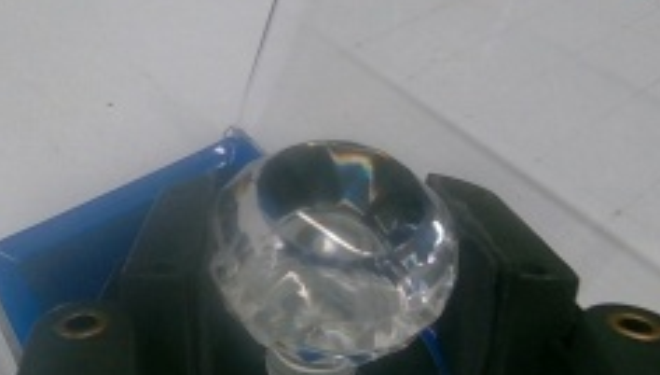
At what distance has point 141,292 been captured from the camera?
71 millimetres

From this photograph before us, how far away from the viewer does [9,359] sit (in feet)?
0.486

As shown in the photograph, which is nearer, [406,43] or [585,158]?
[585,158]

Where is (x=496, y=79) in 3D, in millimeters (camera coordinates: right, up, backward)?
(64, 42, -247)

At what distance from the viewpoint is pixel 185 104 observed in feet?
0.741

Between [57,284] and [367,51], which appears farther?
[367,51]

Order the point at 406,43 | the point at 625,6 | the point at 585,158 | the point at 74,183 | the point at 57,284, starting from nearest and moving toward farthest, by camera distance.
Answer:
the point at 57,284 → the point at 74,183 → the point at 585,158 → the point at 406,43 → the point at 625,6

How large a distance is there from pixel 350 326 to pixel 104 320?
29mm

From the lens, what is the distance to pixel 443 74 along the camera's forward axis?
24.8 cm

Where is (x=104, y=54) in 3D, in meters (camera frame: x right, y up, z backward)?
(-0.094, 0.055, -0.247)

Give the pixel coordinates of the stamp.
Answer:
(331, 253)

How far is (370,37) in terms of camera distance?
0.871 ft

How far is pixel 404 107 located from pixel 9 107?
0.148m

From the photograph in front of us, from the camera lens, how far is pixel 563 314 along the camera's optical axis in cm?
7.5

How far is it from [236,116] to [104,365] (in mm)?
169

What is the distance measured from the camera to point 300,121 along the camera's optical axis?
0.732 feet

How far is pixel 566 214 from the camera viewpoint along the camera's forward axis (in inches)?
7.73

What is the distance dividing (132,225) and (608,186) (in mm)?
151
